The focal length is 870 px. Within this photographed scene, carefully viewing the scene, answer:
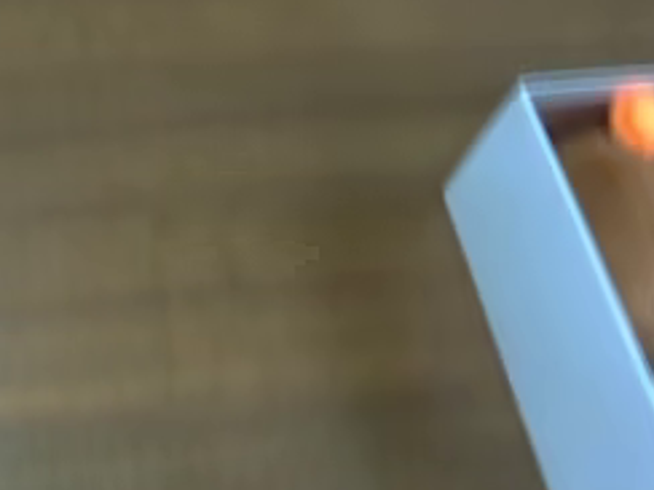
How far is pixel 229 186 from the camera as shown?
446 millimetres

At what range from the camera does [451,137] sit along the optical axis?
19.51 inches

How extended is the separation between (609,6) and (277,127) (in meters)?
0.238

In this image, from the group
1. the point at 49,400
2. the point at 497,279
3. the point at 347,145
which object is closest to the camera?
the point at 49,400

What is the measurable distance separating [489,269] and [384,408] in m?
0.087

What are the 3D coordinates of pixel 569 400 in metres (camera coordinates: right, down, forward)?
(0.100, 0.066, 0.391)

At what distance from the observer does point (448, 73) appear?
1.695ft

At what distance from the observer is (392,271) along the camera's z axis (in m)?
0.445

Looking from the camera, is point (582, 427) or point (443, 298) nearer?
point (582, 427)

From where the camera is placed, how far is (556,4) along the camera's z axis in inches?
22.21

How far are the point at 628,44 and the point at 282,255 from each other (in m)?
0.269

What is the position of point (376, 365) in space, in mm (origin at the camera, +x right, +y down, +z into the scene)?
(21, 57, 419)

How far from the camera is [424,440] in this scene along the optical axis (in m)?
0.408

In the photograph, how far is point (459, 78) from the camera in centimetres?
51.7

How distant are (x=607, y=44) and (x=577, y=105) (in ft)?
0.548

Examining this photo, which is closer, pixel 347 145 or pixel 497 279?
pixel 497 279

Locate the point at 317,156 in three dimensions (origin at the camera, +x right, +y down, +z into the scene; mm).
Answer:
(-7, -47, 467)

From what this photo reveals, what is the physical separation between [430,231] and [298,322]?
8.9cm

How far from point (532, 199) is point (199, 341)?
16.0 cm

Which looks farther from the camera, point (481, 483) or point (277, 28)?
point (277, 28)

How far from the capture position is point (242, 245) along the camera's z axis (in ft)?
1.415

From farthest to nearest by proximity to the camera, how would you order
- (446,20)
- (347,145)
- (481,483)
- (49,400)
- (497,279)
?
(446,20)
(347,145)
(497,279)
(481,483)
(49,400)

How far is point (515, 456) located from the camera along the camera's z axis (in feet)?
1.365
